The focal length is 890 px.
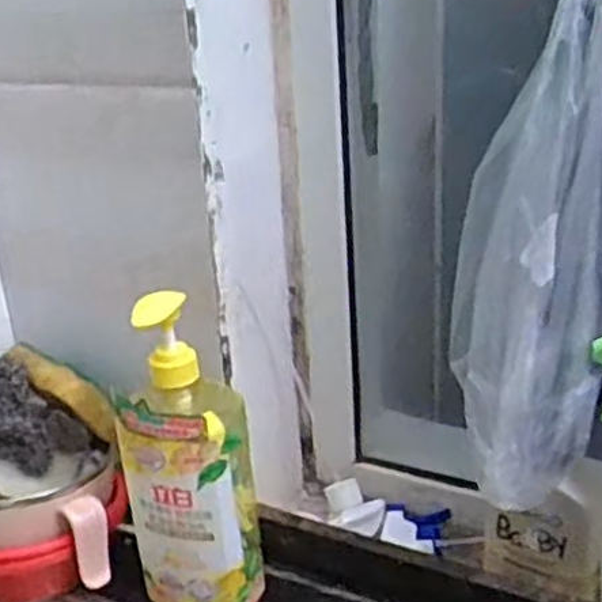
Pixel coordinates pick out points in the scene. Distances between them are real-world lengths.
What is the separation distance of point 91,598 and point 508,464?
0.365m

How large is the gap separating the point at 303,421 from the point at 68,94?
35.7 centimetres

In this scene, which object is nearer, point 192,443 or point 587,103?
point 587,103

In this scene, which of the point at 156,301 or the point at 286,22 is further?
the point at 286,22

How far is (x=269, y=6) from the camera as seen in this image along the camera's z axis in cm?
70.3

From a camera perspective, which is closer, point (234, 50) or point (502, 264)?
point (502, 264)

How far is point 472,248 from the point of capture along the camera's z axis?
24.66 inches

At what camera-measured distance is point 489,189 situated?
23.99 inches

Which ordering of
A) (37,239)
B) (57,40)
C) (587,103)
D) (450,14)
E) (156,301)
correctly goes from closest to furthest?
(587,103) → (156,301) → (57,40) → (37,239) → (450,14)

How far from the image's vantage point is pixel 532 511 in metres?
0.639

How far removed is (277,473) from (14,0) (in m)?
0.462

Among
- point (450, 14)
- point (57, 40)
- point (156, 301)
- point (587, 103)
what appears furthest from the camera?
point (450, 14)

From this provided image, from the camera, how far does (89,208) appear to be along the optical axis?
0.750m

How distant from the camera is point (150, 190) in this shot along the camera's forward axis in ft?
2.326

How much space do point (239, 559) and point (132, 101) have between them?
0.361 meters

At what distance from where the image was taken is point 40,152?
29.71 inches

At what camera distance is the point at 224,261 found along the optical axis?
2.306ft

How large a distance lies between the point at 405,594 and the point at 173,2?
48.1 cm

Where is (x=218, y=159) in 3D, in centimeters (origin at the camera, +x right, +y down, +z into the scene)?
(-6.2, -10.6, 68.0)

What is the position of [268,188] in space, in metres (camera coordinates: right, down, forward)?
(-0.027, -0.093, 0.751)

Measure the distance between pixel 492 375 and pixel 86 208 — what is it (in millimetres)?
369

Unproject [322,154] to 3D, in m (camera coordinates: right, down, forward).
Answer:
(0.018, -0.119, 0.734)

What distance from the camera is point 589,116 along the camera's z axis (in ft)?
1.858
